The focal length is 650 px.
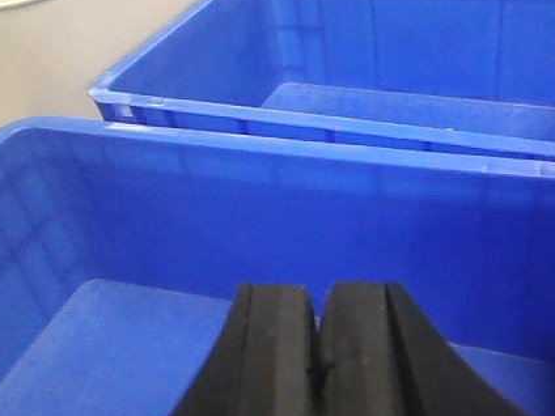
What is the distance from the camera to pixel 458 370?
90mm

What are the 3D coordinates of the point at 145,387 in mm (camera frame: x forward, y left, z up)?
(471, 91, -125)

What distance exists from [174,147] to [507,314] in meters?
0.24

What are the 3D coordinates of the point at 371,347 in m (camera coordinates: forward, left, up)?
(0.093, -0.013, -0.020)

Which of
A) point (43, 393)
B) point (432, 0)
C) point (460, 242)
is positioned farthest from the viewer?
point (432, 0)

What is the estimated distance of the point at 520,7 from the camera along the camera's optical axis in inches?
23.79

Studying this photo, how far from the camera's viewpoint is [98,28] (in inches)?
21.98

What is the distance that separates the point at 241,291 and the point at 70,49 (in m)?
0.48

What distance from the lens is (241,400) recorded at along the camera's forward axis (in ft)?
0.28

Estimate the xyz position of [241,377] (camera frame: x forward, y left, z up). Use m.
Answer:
(0.092, 0.005, -0.023)

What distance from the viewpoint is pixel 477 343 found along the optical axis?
17.55 inches

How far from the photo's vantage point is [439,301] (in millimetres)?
432

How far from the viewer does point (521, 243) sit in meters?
0.38

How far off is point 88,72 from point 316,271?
0.27m

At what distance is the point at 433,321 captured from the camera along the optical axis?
17.57 inches

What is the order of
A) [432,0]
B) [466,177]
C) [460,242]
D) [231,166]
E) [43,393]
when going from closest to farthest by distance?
[466,177]
[460,242]
[231,166]
[43,393]
[432,0]

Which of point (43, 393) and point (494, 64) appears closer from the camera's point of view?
point (43, 393)

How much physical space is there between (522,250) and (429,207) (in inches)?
2.35

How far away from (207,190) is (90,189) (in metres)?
0.10

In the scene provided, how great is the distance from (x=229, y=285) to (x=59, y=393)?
138mm

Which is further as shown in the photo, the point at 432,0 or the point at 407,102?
the point at 407,102

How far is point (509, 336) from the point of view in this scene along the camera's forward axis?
43.0 centimetres

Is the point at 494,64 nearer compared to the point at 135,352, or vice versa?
the point at 135,352
